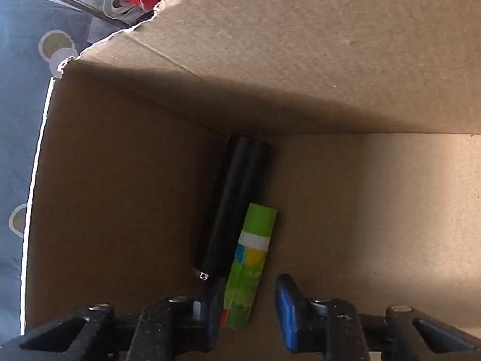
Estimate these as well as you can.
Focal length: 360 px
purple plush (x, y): not visible
